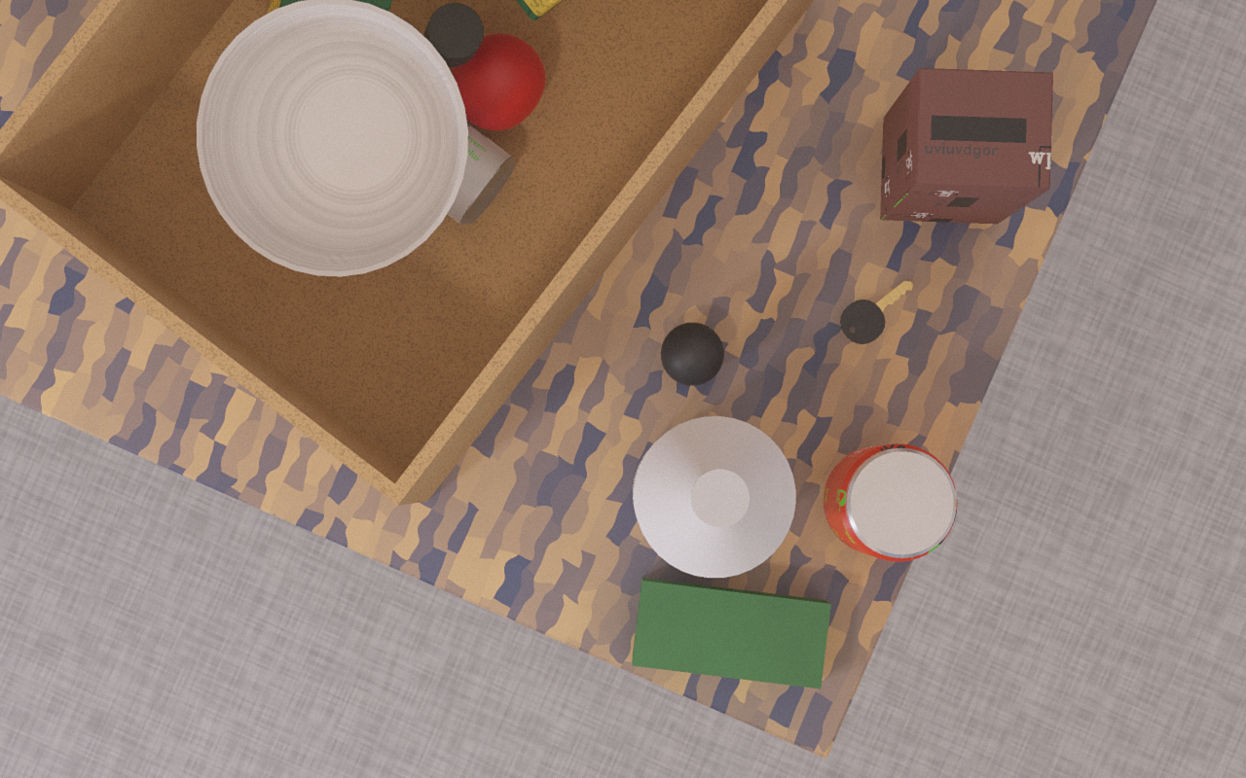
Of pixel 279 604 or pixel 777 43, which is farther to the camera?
pixel 279 604

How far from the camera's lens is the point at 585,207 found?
5.462 ft

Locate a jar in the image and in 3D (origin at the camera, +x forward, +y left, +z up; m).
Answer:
(891,502), at (1.511, -0.154, -0.065)

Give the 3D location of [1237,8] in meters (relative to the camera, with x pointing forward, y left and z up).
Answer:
(2.337, -0.546, 0.338)

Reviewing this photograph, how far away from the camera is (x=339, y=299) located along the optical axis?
5.456 ft

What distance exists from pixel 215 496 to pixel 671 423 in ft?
2.53

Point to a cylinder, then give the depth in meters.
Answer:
[455, 33], 1.585 meters

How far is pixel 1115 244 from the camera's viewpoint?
7.646ft

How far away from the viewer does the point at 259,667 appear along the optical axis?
231.9cm

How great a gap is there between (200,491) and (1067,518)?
2.513 feet

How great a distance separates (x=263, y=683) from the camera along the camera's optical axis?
231.8 centimetres

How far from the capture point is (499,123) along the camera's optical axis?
1.62m

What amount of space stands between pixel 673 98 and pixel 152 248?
1.125 feet

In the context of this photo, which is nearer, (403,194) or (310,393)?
(403,194)

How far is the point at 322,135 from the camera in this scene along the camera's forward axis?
1529 mm

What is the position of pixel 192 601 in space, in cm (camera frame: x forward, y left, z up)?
(232.0, 38.0, -18.8)

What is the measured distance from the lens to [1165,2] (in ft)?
7.67

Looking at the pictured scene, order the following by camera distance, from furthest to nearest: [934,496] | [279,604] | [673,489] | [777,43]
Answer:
[279,604] > [777,43] > [934,496] > [673,489]

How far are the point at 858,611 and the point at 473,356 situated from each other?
29.1 centimetres
